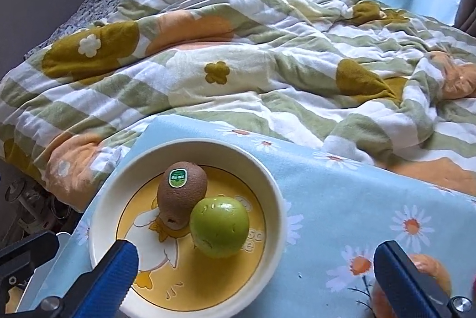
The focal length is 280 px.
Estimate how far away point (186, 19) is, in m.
0.727
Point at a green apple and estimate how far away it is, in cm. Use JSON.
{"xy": [219, 220], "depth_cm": 22.8}
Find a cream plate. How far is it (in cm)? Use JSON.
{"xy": [180, 290], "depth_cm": 24.0}
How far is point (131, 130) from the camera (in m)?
0.642
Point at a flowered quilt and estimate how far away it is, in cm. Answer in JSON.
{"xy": [310, 63], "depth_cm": 65.7}
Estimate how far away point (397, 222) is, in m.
0.269
